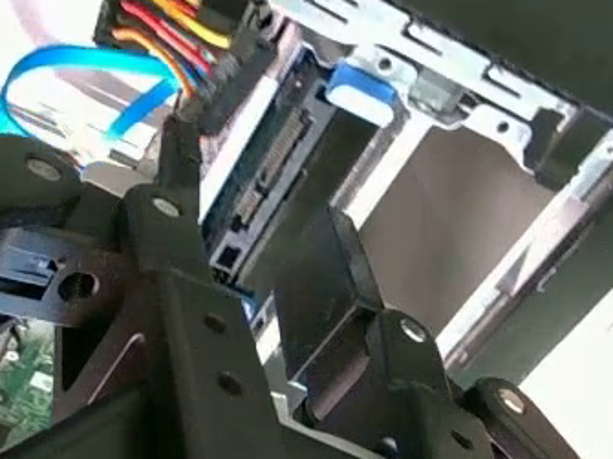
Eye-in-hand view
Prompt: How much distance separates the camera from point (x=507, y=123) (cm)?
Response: Approximately 19.3 cm.

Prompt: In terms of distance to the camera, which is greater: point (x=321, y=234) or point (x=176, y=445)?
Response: Point (x=321, y=234).

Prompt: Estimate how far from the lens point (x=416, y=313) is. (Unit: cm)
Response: Approximately 28.1 cm.

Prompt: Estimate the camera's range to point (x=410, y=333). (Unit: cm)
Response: Approximately 12.9 cm.

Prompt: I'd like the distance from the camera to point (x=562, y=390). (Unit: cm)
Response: Approximately 46.2 cm.

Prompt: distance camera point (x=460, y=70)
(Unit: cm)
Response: Approximately 17.5 cm.

